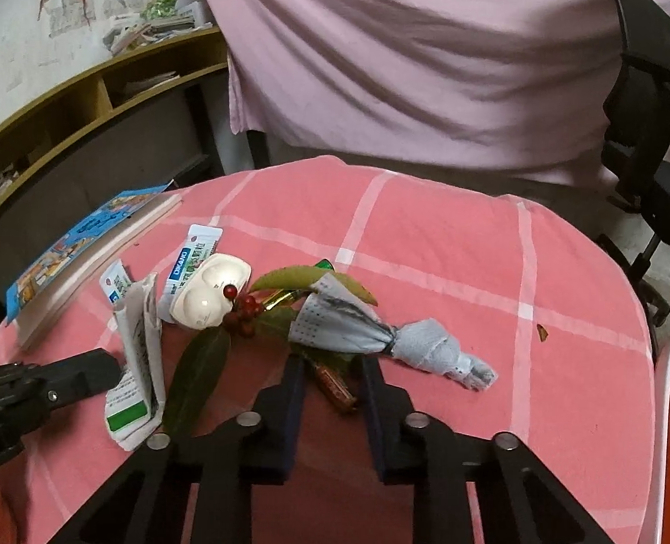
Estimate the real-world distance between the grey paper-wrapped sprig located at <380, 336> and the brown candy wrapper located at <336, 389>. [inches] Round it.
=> 1 inch
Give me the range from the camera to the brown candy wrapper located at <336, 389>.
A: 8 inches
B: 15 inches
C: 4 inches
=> C
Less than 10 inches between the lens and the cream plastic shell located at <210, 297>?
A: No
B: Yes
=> B
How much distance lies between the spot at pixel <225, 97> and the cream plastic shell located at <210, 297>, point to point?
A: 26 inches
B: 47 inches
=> B
